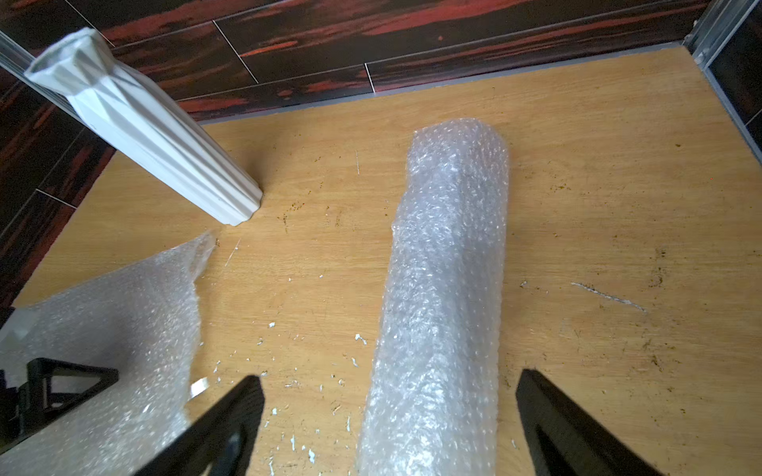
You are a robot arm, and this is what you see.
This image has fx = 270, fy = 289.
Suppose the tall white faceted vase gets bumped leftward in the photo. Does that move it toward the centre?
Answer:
No.
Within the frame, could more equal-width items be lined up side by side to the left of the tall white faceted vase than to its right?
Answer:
No.
